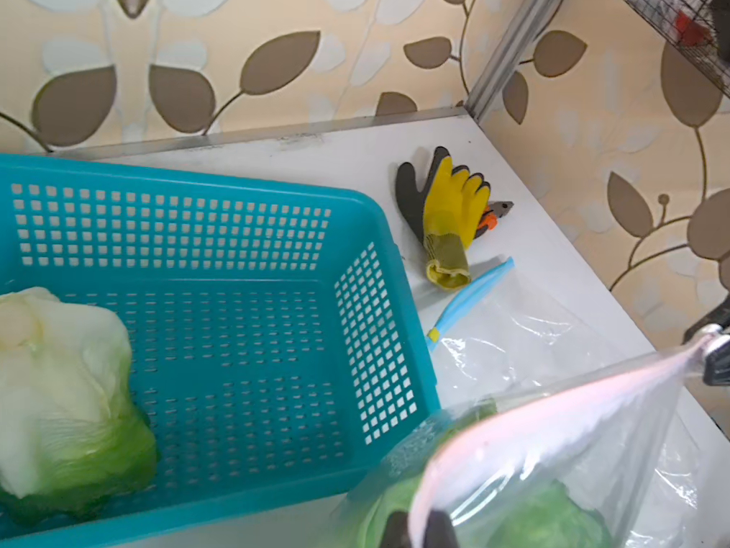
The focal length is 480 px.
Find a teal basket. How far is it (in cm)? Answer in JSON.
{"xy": [251, 278], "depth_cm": 50.3}
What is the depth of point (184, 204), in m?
0.42
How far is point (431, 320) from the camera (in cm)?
57.4
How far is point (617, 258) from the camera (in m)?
0.83
